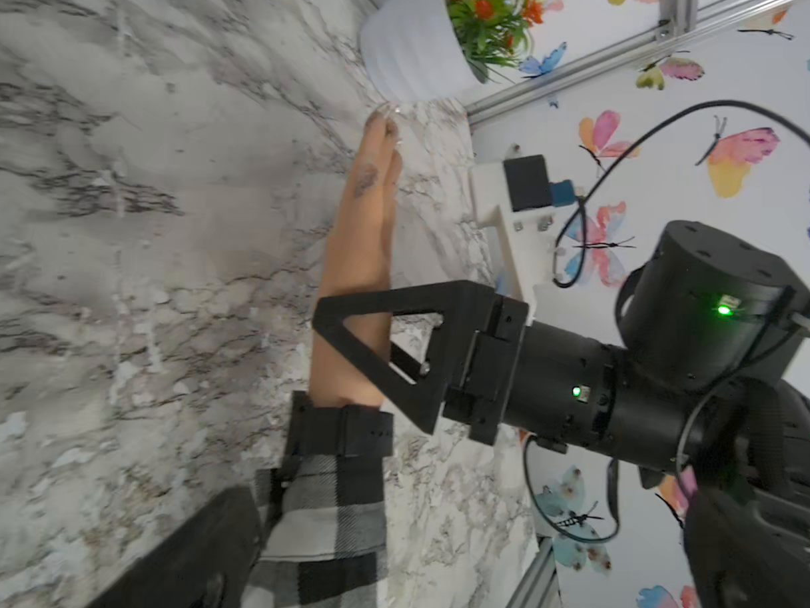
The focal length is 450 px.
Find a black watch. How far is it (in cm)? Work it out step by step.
Location: (349, 429)
Opposite edges: (289, 423), (392, 425)
Span in the image = sqrt((392 - 289)^2 + (425 - 423)^2) = 103 px
Physical span ≈ 4.8 cm
Depth = focal length * physical span / span in the image = 450 * 4.8 / 103 = 21.0 cm
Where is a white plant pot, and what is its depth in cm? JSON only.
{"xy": [415, 65], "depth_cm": 51.6}
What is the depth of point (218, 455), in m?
0.260
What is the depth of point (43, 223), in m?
0.207
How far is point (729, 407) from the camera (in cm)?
20.5
